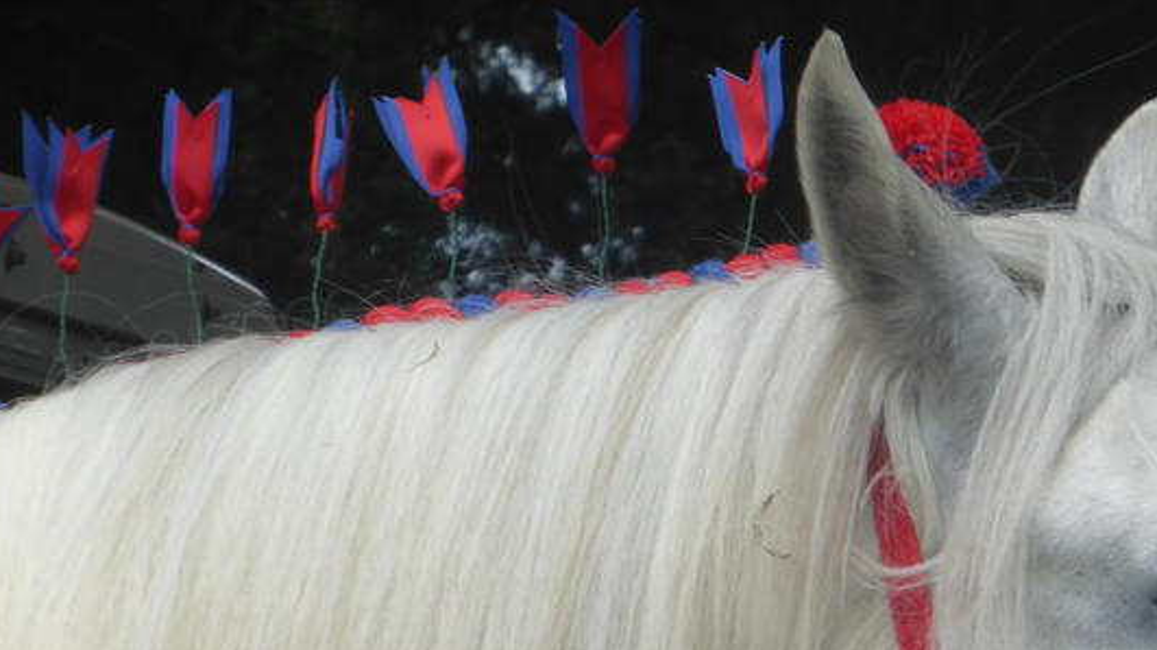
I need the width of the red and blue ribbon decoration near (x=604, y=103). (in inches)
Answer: 1.5 in
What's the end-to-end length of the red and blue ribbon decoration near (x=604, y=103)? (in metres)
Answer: 0.130 m
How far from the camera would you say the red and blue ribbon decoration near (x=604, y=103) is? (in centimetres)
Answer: 137.3 cm
